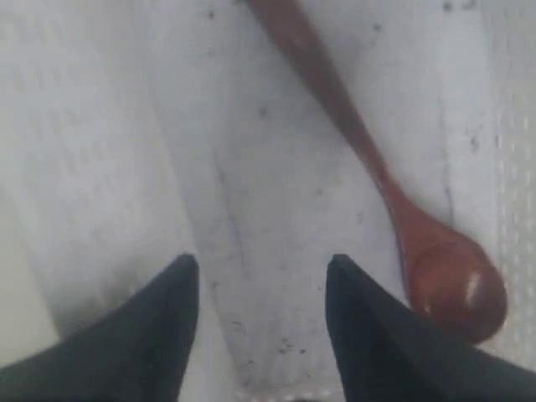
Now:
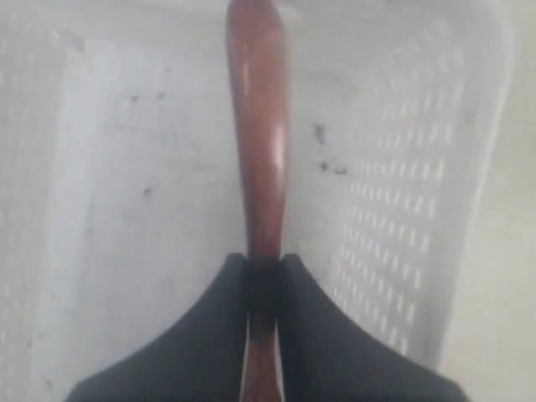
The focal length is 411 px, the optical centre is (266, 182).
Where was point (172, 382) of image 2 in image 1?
on the gripper
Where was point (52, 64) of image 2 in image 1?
out of view
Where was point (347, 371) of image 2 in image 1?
on the gripper
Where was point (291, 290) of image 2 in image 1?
on the gripper
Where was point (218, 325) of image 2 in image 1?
on the gripper
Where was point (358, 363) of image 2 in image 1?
on the gripper
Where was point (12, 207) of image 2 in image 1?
out of view
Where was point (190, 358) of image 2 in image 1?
on the gripper
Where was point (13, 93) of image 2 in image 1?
out of view
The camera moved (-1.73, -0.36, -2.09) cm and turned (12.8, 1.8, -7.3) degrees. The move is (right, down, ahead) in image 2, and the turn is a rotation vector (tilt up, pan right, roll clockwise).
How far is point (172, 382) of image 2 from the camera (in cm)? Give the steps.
Match in image 1: it moves with the camera, so can't triangulate
Depth ≈ 5.5 cm
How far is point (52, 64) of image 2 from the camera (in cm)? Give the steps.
Match in image 1: out of view, so can't triangulate
Depth ≈ 19.0 cm
